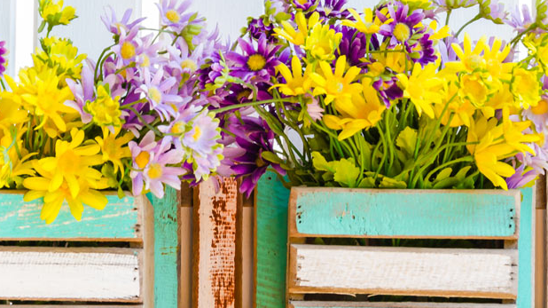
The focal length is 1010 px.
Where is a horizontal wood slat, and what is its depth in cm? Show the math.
Position in the image: (403, 213)
Opposite edges: (290, 211), (517, 215)
Size in pixels = sqrt((517 - 290)**2 + (215 - 211)**2) = 227 px
Actual size ~ 20.4 cm
Distance from the camera = focal length * actual size / size in pixels = 1010 * 20.4 / 227 = 90.8 cm
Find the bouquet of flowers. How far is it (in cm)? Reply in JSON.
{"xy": [6, 118], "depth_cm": 87.2}
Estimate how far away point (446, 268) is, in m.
0.901
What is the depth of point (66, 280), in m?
0.900
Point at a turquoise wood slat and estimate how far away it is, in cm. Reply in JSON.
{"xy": [20, 218], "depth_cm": 89.5}
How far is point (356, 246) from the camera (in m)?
0.912
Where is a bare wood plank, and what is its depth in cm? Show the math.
Position in the image: (404, 272)
Opposite edges: (290, 265), (517, 273)
Size in pixels = sqrt((517 - 290)**2 + (273 - 265)**2) = 227 px
Actual size ~ 20.4 cm
Distance from the camera = focal length * actual size / size in pixels = 1010 * 20.4 / 227 = 90.8 cm
